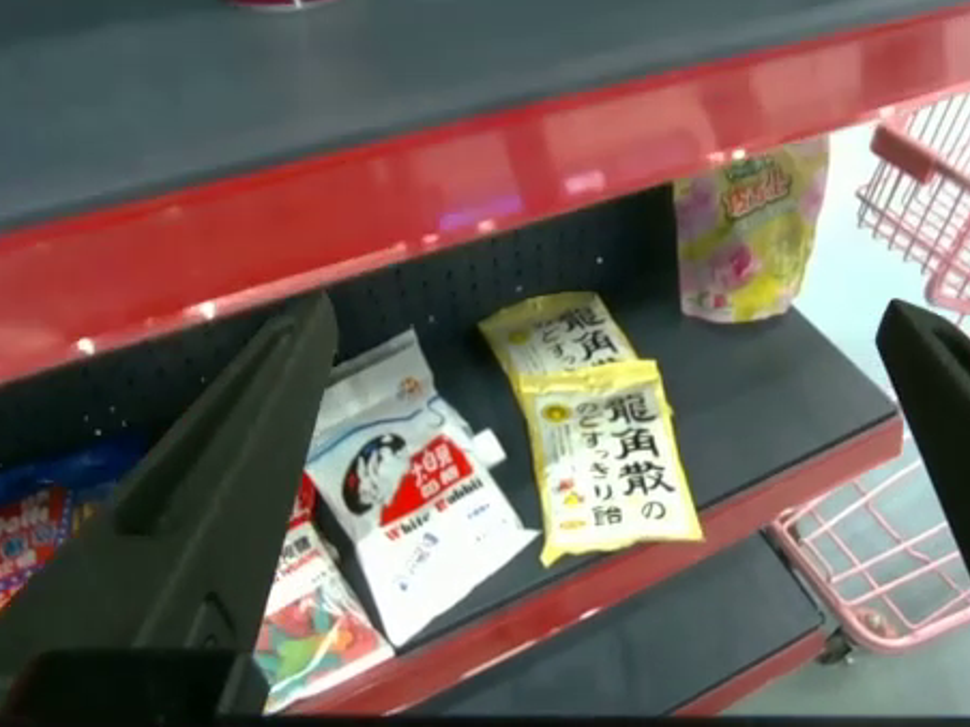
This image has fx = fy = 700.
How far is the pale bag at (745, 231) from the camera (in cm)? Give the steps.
Physical span ≈ 14.5 cm
Opposite edges: (677, 236), (816, 227)
Apparent span = √((816 − 677)² + (236 − 227)²) = 139 px
Distance = focal length × physical span / apparent span = 700 × 14.5 / 139 = 73.0 cm
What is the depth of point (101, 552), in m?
0.07
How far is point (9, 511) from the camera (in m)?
0.55
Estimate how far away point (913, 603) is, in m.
1.06
